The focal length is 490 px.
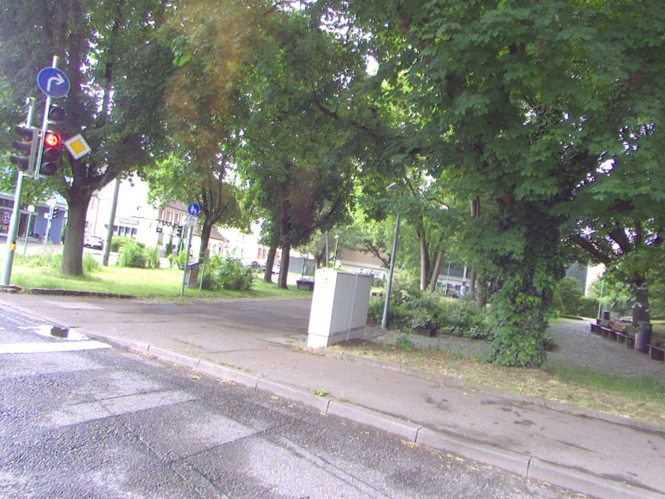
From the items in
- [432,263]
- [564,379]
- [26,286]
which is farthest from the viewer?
[432,263]

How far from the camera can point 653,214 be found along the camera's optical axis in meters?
5.96

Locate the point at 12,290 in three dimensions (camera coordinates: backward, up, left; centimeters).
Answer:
(-1088, -85, 685)

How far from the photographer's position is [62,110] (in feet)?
45.4

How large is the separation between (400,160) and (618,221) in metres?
3.77

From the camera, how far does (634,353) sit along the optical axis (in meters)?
16.6

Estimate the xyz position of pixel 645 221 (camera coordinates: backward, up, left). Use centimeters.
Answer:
(-612, 35, -405)

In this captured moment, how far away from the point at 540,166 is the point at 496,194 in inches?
43.2

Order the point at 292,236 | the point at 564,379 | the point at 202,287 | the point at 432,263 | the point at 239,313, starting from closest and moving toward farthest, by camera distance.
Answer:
the point at 564,379
the point at 239,313
the point at 202,287
the point at 292,236
the point at 432,263

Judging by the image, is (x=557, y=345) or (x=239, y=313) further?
(x=557, y=345)

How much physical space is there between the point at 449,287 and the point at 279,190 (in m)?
40.9

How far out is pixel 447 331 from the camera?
591 inches

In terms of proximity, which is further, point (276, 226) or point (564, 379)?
point (276, 226)

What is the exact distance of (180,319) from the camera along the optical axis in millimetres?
10632

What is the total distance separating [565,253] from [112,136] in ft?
41.9

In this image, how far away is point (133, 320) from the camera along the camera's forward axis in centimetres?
942

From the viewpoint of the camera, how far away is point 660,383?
30.7 feet

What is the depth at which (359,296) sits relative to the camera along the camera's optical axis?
381 inches

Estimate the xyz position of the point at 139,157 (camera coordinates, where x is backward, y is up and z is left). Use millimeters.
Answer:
(-14994, 2631, 5733)

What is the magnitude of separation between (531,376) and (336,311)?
338 centimetres

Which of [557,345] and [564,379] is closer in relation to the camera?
[564,379]

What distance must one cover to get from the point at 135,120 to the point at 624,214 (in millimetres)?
12555

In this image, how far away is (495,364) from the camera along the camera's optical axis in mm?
8358
